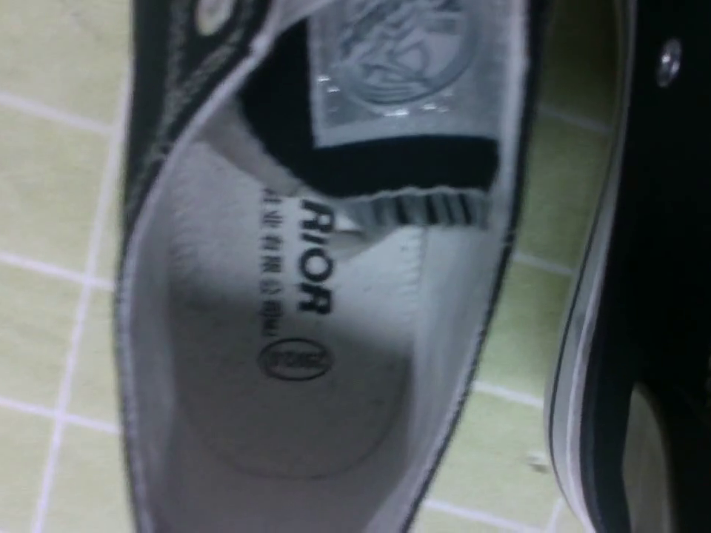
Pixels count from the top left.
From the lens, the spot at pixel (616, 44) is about 167 mm away.
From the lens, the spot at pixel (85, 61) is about 170 mm away.
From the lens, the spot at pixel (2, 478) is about 195 mm away.
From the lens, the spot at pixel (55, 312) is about 184 mm away.
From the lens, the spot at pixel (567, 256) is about 182 mm away.
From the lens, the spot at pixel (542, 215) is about 180 mm away.
